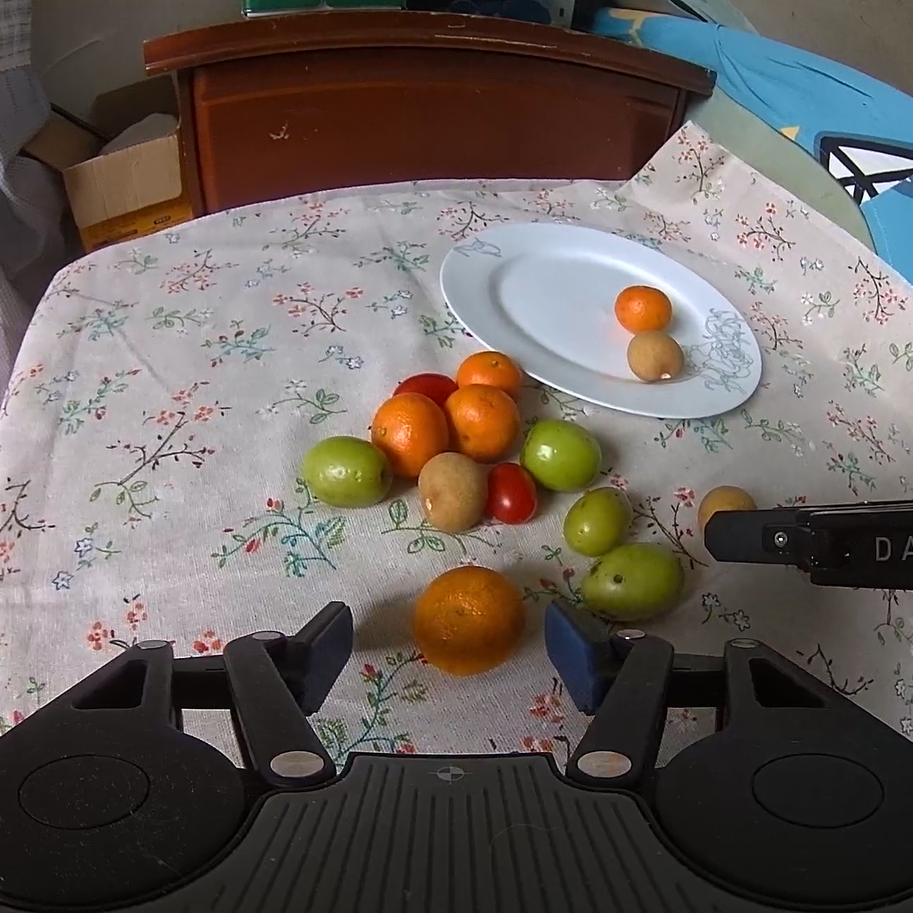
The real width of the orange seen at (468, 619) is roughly 3 cm.
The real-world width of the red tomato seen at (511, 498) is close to 2 cm.
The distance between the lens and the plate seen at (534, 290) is 31 cm.
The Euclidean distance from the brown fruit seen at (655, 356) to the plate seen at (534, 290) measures 10 cm.
